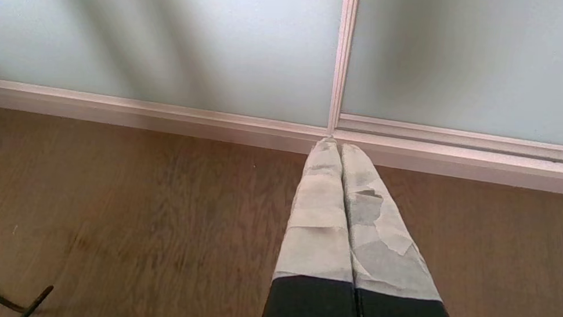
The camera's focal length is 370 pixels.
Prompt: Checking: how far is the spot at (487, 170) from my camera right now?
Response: 0.761 m.

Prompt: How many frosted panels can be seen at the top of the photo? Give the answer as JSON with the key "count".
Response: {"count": 2}

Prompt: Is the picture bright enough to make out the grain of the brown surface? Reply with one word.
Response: Yes

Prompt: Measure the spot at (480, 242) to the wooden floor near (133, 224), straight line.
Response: 0.718 m.

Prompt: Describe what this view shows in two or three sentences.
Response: A gripper with its fingers wrapped in worn, off-white tape points across a brown wood-grain surface. Beyond it is pale frosted glass set in a pinkish frame. Part of something thin and black, like a cable, shows in the lower left corner.

